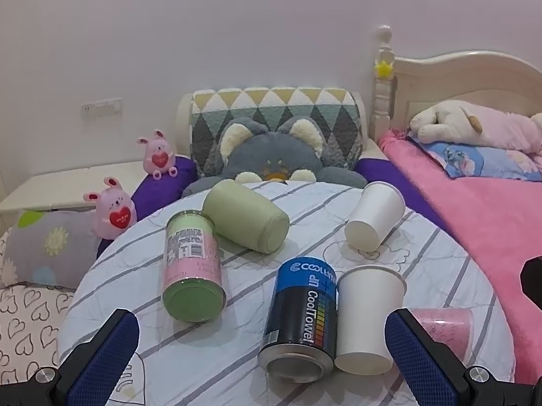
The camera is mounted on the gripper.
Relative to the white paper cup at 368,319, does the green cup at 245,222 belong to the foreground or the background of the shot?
the background
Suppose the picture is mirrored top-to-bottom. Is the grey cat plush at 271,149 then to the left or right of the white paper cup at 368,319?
left
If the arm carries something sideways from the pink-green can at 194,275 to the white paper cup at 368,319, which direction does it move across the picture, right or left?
right
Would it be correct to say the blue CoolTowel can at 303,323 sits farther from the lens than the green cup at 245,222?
no
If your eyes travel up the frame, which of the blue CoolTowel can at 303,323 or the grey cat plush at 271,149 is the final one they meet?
the grey cat plush
